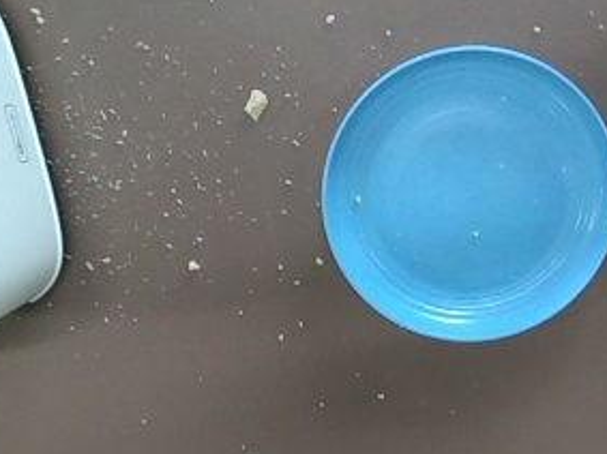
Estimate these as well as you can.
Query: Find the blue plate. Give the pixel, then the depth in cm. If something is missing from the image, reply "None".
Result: column 470, row 191, 55.9 cm
